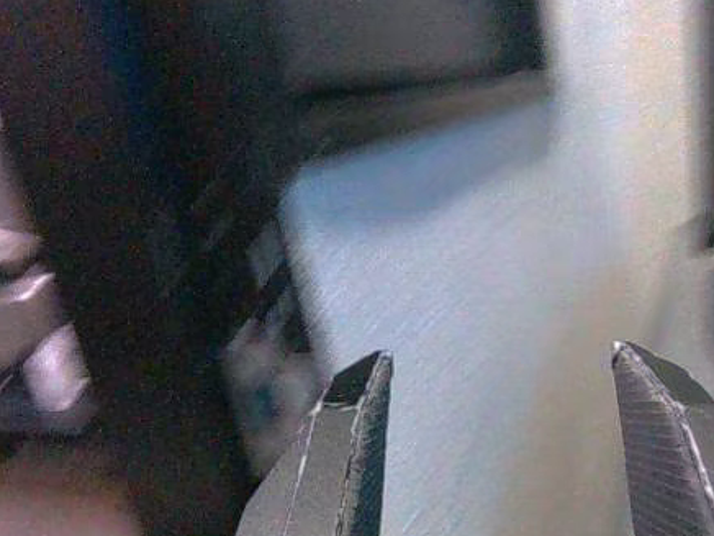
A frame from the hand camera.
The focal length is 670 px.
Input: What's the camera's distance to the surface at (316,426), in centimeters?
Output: 8
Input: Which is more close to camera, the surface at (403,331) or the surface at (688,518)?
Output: surface at (688,518)
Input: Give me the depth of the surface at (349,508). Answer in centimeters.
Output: 7
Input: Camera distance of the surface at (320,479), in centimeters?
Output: 8
